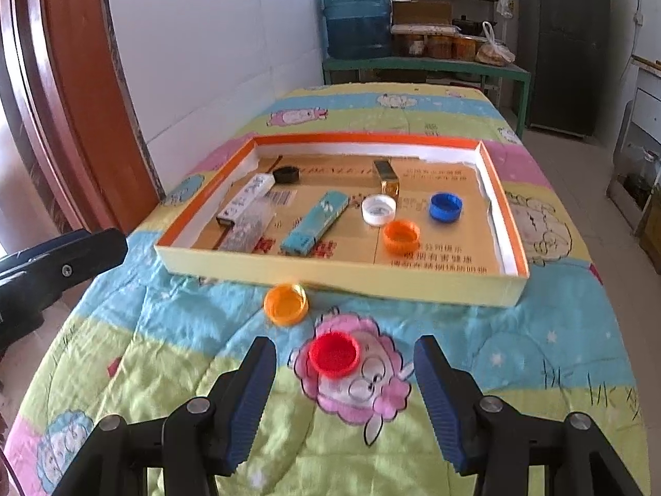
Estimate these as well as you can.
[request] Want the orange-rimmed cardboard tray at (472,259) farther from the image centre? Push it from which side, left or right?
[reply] Left
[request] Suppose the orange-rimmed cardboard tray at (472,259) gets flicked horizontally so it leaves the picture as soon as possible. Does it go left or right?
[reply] Right
